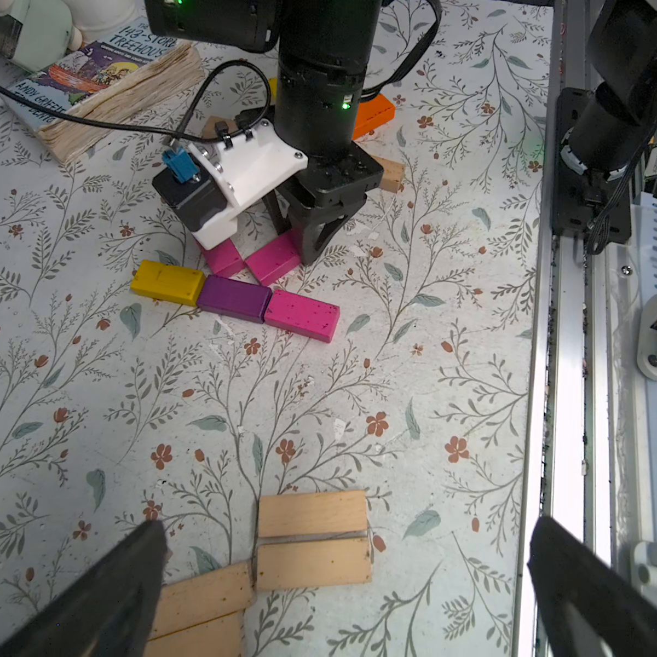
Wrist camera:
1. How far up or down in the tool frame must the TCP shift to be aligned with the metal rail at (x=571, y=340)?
Down: 0.065m
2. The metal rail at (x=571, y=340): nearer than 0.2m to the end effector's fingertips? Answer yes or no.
No
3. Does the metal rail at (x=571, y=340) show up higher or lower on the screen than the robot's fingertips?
Higher
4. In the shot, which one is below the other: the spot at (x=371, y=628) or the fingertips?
The spot at (x=371, y=628)
